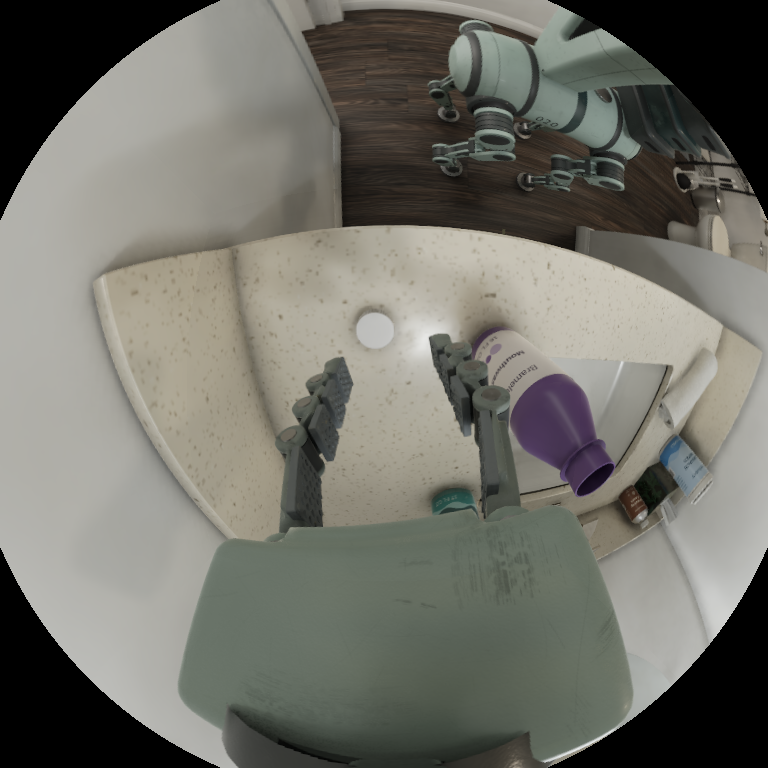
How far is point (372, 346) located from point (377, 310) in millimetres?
36

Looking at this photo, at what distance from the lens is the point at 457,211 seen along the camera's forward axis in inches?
32.74

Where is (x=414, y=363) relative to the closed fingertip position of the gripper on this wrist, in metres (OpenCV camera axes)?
(0.030, -0.017, 0.127)

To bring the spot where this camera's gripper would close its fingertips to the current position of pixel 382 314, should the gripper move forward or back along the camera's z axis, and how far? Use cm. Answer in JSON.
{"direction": "forward", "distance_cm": 8.3}

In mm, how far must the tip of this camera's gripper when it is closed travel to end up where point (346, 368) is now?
31

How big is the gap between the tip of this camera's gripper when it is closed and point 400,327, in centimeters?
11.9

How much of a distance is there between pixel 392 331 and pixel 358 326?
33 mm

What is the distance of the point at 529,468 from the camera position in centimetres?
51.0

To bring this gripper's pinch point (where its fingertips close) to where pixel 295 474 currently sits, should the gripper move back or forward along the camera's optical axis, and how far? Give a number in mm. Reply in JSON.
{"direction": "back", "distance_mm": 69}

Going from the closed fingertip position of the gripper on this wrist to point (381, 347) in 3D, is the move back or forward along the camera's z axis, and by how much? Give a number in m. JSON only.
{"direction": "forward", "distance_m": 0.101}

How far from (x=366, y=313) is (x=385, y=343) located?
35 mm

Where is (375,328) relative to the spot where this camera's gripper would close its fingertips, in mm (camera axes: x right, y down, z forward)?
(-12, -48, 90)

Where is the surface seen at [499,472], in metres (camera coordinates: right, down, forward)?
(0.032, 0.024, 0.061)

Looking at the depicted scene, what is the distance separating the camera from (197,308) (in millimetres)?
168

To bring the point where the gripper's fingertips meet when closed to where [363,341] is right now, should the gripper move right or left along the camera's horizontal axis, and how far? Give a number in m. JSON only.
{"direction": "left", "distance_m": 0.024}

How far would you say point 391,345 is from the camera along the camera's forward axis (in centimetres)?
26.6

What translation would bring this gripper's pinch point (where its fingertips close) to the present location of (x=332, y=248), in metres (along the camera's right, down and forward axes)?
(-0.053, -0.124, 0.064)

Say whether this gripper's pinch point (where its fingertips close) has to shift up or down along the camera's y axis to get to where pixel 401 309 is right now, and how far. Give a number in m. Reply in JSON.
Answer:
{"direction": "up", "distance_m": 0.069}

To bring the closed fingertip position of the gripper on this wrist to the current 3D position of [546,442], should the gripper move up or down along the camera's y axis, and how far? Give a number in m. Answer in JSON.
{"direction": "down", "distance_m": 0.044}

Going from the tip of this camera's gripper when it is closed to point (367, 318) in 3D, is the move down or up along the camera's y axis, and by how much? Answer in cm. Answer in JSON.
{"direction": "up", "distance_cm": 5.7}
